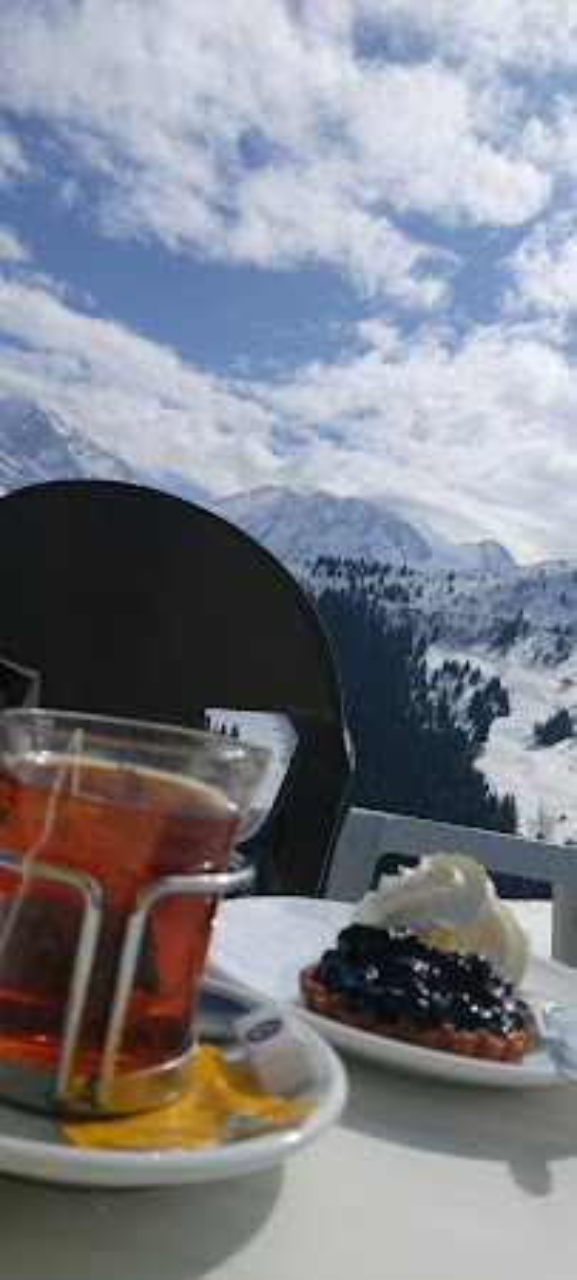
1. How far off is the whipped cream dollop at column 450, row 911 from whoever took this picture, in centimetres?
The whipped cream dollop at column 450, row 911 sits about 82.3cm away.
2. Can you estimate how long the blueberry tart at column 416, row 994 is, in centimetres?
It comes to about 8.9cm.
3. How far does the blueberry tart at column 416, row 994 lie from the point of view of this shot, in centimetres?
That's 72.9cm.
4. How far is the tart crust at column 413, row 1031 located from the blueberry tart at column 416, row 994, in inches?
Close to 0.6in.
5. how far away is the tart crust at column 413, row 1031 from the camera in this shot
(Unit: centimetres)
Roughly 72.3cm from the viewpoint.
